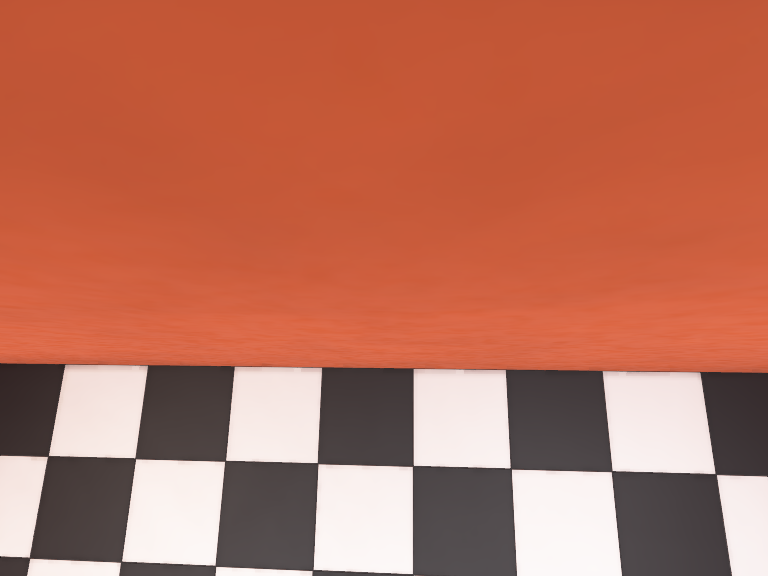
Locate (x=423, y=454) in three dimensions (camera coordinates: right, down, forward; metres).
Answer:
(0.206, 0.868, 2.205)

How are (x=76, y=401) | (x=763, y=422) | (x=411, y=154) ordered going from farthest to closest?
(x=76, y=401) → (x=763, y=422) → (x=411, y=154)

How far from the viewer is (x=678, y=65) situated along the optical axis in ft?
0.411

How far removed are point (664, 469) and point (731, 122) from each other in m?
2.538

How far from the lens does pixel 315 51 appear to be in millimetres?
122

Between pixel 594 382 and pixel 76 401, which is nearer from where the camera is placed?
pixel 594 382

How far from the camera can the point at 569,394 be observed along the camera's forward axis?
2227 millimetres

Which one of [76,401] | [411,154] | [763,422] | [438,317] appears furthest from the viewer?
[76,401]

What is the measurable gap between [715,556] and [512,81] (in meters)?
2.785

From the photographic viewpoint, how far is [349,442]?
2.241 metres

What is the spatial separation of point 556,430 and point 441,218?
2267mm

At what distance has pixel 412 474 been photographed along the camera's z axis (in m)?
2.187

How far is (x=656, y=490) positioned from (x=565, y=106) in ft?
8.445

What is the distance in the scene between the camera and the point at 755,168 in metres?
0.183

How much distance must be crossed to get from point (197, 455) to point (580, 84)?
2.579m

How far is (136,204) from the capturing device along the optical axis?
0.753ft

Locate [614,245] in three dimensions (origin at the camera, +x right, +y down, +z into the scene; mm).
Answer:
(154, -28, 284)

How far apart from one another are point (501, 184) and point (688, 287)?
306 millimetres

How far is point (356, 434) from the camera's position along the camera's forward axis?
2.248 m

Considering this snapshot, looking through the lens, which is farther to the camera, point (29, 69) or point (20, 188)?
point (20, 188)

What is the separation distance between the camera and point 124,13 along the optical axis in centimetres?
11.0

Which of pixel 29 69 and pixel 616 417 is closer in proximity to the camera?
pixel 29 69

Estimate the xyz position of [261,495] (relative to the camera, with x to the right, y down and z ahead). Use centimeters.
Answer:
(-64.0, 108.4, 221.0)
